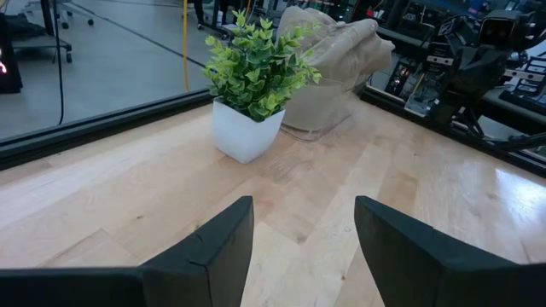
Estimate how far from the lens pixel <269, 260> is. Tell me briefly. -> Its depth is about 245 mm.
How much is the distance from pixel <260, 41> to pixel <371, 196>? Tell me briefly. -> Best guess: 237 mm.
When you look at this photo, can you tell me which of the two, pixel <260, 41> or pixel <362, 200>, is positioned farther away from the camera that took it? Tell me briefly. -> Pixel <260, 41> sits farther back.
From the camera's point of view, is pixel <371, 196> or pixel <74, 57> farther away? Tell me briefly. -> Looks like pixel <74, 57>.
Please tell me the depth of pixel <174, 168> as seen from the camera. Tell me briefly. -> The depth is 312 mm.
